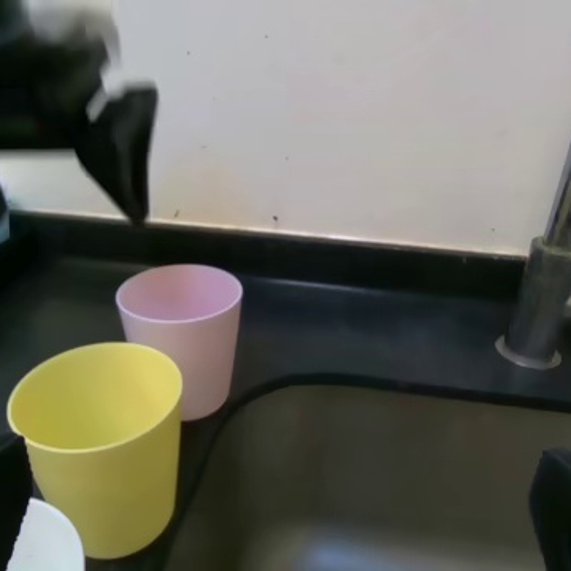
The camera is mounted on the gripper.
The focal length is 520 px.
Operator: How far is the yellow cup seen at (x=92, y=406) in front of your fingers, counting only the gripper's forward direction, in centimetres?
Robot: Still 13.4 cm.
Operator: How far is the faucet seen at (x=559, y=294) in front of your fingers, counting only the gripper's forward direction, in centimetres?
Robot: Still 25.9 cm.
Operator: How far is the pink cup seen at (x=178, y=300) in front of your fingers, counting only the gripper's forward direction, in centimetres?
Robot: Still 23.7 cm.
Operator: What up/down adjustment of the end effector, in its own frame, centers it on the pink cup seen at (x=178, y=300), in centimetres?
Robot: The gripper's vertical error to the pink cup seen at (x=178, y=300), expressed in its own frame, is 10.2 cm down.
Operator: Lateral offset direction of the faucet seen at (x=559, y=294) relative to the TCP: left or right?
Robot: Confirmed: right.
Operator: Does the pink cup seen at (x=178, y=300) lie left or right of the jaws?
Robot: Left for the pink cup seen at (x=178, y=300).
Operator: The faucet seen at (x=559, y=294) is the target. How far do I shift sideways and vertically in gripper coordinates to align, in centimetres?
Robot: In the tool frame, pointing the fingers straight at the faucet seen at (x=559, y=294) calls for a shift of 19.3 cm to the right and 10.6 cm down.
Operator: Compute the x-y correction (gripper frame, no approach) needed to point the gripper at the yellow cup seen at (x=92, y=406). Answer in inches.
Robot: Shift 4.1 in to the left and 4.2 in down.
